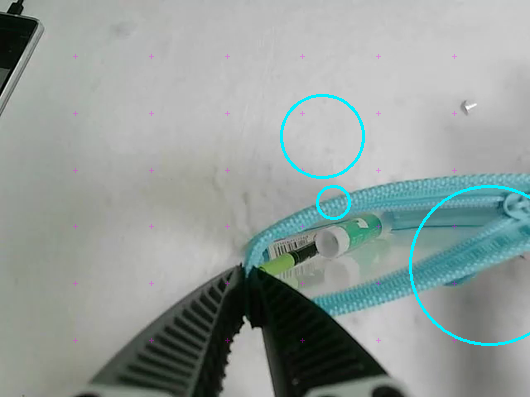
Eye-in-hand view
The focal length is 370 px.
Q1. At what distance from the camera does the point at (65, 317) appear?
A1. 12.4 inches

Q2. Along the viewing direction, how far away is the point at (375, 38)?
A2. 14.4 inches

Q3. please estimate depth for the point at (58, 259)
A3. 12.8 inches

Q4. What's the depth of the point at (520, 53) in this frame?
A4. 14.0 inches

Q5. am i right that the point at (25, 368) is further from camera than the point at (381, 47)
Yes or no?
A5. No

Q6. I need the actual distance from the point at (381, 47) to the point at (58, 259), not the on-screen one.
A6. 14.0 inches

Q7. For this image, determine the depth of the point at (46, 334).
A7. 12.2 inches

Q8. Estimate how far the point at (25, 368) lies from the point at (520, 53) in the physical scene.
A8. 20.5 inches

